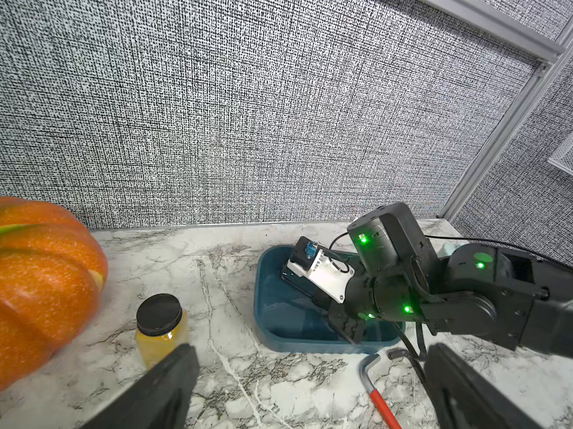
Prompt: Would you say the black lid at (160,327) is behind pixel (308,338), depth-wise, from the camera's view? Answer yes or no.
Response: No.

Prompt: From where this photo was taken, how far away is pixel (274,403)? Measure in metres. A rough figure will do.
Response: 0.31m.

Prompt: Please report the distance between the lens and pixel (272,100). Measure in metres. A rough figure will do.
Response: 0.46m.

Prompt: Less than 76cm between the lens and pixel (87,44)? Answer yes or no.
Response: Yes.

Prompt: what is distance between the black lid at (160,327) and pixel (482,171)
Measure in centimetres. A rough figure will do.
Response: 89cm.

